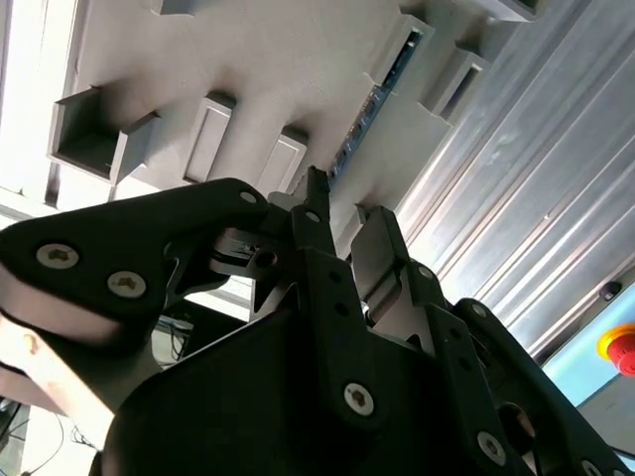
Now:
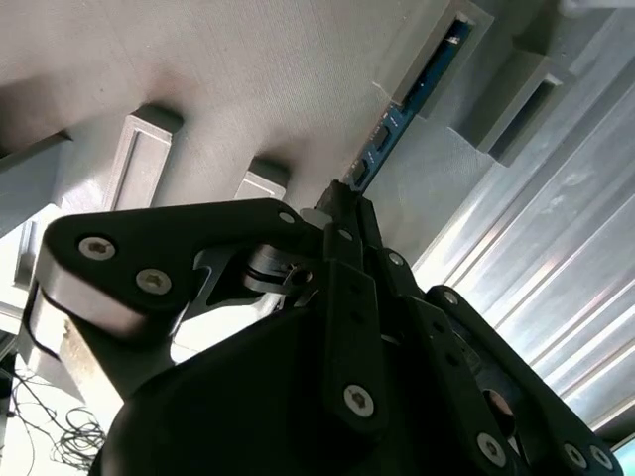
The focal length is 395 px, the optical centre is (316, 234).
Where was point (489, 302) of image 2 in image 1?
[452, 237]
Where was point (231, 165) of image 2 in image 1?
[268, 132]
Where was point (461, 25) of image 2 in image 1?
[415, 34]
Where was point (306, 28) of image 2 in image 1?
[319, 38]
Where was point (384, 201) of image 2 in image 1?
[373, 156]
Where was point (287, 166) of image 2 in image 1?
[307, 130]
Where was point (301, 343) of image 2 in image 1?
on the gripper
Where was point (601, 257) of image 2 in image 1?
[533, 198]
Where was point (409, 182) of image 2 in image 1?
[390, 142]
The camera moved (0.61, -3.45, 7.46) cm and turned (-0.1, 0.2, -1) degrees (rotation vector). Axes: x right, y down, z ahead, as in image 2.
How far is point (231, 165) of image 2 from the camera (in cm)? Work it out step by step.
In image 1: (268, 132)
Lens distortion: small
Without the rotation = (268, 132) rotated by (0.1, -0.2, 1) degrees = (268, 130)
Parallax in x = 268 - 231 = 37 px
Pixels from centre = 268 - 316 = -48 px
Depth = (focal length * move right - pixels from centre * move ahead) / parallax = (395 * 0.61 - (-48) * 7.46) / 37 = (240.95 - (-358.08)) / 37 = 599.03 / 37 = 16.2 cm
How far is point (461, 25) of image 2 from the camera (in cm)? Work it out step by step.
In image 1: (415, 34)
Lens distortion: small
Without the rotation = (415, 34) rotated by (0.1, -0.2, 1) degrees = (417, 35)
Parallax in x = 417 - 461 = -44 px
Pixels from centre = 417 - 316 = 101 px
Depth = (focal length * move right - pixels from centre * move ahead) / parallax = (395 * 0.61 - 101 * 7.46) / (-44) = (240.95 - 753.46) / (-44) = -512.51 / (-44) = 11.6 cm
